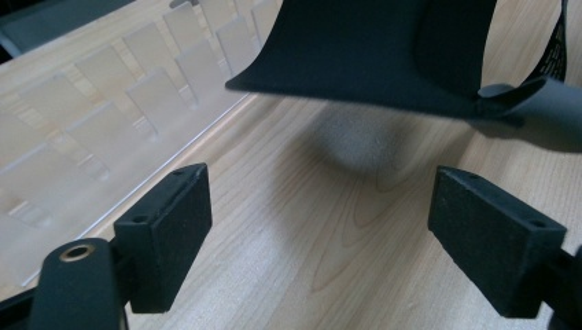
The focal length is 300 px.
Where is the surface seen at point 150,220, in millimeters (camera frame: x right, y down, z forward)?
(-30, 12, 64)

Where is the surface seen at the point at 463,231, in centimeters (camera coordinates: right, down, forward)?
(4.9, 1.9, 8.4)

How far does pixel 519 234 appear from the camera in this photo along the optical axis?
0.214 ft

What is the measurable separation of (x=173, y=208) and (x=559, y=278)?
0.09m

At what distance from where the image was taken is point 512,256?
0.07 m

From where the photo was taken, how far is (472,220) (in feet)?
0.26

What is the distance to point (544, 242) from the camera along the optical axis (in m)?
0.06

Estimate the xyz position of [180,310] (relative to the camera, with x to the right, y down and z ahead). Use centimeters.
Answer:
(-6.5, 8.4, 17.3)

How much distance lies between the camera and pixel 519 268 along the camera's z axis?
66mm

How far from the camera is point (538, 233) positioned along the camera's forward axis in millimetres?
62

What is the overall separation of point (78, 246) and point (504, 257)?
9.5 centimetres

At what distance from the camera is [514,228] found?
67mm

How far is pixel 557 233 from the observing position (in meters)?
0.06

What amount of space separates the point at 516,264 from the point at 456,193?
0.080ft

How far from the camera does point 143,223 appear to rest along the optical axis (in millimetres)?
63

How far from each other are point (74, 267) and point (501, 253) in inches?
3.65
